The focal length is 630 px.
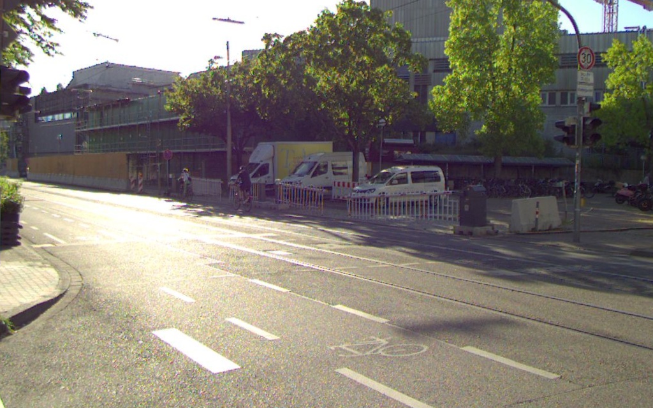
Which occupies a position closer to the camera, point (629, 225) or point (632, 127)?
point (629, 225)

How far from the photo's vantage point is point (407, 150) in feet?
176

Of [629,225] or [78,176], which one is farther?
[78,176]

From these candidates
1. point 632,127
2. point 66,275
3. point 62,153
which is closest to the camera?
point 66,275

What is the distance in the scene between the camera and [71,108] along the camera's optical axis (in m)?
76.0

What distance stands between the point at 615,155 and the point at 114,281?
6057cm

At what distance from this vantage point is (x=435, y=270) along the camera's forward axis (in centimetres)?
1047

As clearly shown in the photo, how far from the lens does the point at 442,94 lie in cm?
4215

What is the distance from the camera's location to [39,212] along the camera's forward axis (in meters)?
19.9

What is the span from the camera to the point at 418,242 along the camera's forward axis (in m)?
14.3

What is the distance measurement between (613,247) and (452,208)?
5.46 metres

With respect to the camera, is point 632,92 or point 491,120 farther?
point 632,92

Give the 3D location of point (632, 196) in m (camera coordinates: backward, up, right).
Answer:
(-29.41, 0.37, 13.49)

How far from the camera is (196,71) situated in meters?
45.6

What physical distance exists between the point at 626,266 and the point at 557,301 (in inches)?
166

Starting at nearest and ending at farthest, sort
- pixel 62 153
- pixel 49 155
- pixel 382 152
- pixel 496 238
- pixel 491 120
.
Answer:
pixel 496 238 → pixel 491 120 → pixel 382 152 → pixel 62 153 → pixel 49 155

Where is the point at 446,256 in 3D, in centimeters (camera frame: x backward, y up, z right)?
(-1208, -94, 219)

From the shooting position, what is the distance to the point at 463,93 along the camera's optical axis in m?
42.8

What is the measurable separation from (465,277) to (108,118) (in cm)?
6374

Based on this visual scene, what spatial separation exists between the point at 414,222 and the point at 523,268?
10.8 metres

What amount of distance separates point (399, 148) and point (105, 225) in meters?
40.8

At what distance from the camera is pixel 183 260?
10.6m

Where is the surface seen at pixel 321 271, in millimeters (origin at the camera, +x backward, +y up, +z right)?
(-9925, -1002, -110)
